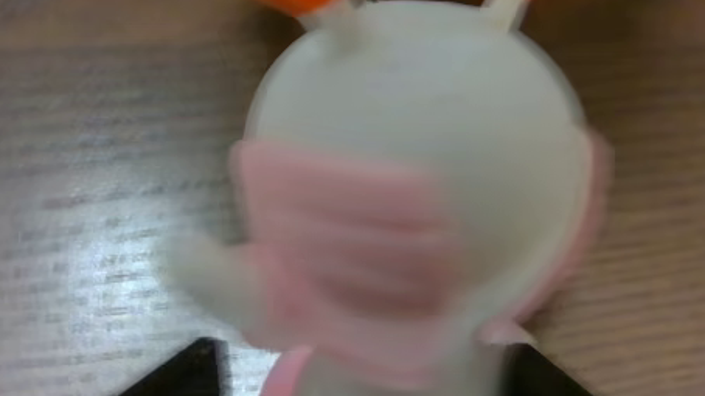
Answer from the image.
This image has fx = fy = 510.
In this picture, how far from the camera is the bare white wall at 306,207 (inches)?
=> This image doesn't seem to have a bare white wall in it.
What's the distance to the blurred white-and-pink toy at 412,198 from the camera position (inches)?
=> 3.7 inches.
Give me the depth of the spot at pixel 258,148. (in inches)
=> 3.9 inches.
